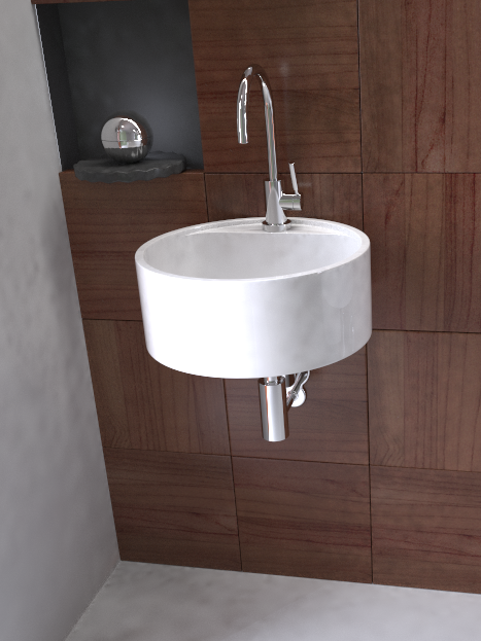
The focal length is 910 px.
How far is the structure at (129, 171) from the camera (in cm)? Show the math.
Edge pixels: (74, 174), (185, 161)
Real span ≈ 22.4 cm
Span in the image = √((185 − 74)² + (174 − 161)²) = 112 px
Depth = focal length × real span ÷ span in the image = 910 × 22.4 ÷ 112 = 182.0 cm
